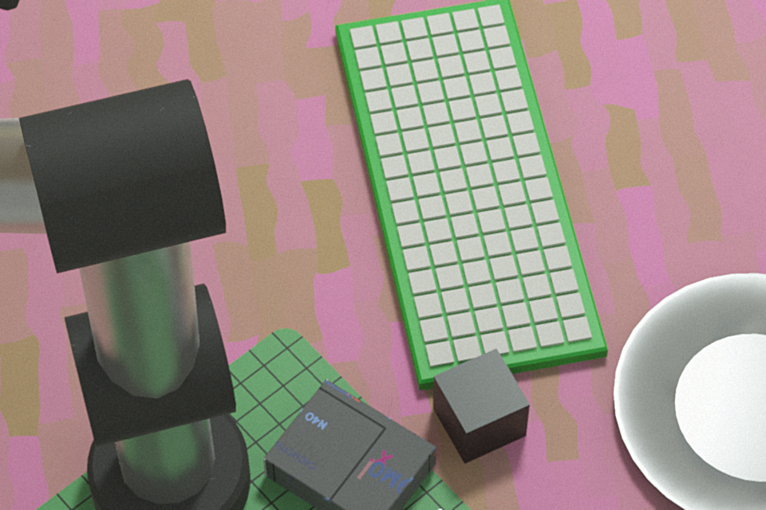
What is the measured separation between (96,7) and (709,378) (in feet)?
1.75

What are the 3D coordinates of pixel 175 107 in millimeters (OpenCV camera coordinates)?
(-101, -72, 1207)

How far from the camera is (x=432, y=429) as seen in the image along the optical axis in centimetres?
165.0

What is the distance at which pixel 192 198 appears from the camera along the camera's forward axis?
1205 mm

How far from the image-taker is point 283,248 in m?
1.72

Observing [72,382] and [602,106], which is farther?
[602,106]

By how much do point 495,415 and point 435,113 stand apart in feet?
0.85

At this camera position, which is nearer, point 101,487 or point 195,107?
point 195,107

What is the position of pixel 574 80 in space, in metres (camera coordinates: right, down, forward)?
(0.139, -0.126, 1.793)

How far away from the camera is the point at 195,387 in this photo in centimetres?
145.3

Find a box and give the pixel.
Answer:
[349,455]

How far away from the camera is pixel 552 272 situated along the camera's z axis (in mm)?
1695

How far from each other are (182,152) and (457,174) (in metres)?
0.55

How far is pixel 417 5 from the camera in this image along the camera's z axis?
71.94 inches

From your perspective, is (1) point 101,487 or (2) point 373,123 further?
(2) point 373,123

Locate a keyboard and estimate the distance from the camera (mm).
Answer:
[467, 190], 1729 mm

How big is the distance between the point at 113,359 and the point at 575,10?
0.57 meters

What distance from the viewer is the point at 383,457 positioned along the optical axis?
1.61 meters

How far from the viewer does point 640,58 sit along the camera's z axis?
180.3 cm
